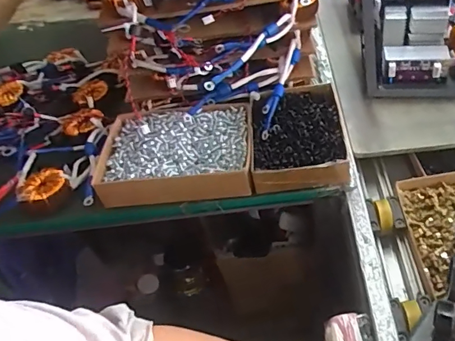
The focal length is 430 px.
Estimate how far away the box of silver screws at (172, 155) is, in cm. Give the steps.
Endpoints: (95, 163), (252, 150)
Physical size ≈ 22.6 cm
Size in the image = √((252 - 95)² + (163 - 150)²) = 158 px
Distance = focal length · physical size / size in the image = 430 · 22.6 / 158 = 61.5 cm
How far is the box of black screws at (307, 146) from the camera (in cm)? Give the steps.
Endpoints: (303, 86), (303, 189)
Physical size ≈ 15.2 cm
Size in the image = 189 - 86 = 103 px
Distance = focal length · physical size / size in the image = 430 · 15.2 / 103 = 63.5 cm
